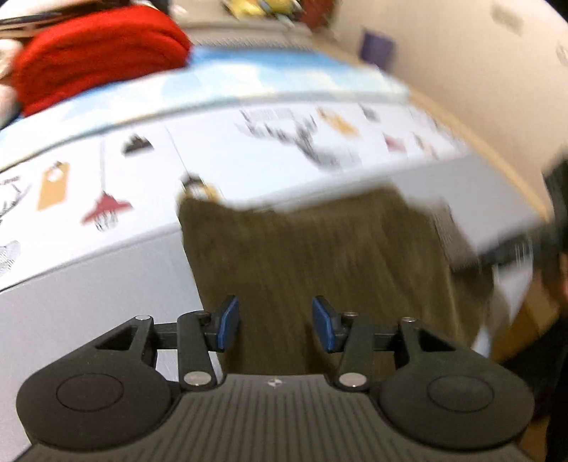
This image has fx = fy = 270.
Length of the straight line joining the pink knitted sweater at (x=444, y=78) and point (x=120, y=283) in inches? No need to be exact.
No pink knitted sweater in view, so I can't say.
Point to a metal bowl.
There isn't a metal bowl in this view.
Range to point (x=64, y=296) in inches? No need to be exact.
9 inches
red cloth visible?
yes
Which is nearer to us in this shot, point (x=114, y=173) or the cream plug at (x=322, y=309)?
I can't tell, because I don't see any cream plug.
